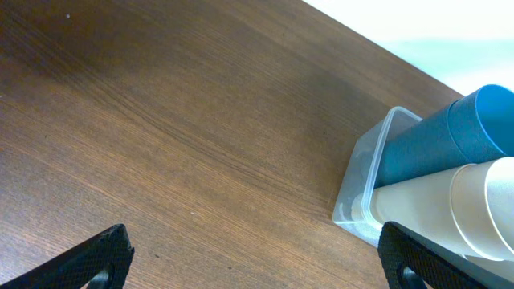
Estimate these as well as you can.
Q1. How far to the side of the end effector does the blue cup @ 464,136 lie?
A1. Right by 21.3 centimeters

Q2. If the hand keeps moving straight where it points, how far until the fingertips are level with the blue cup @ 464,136?
A2. 17.1 centimeters

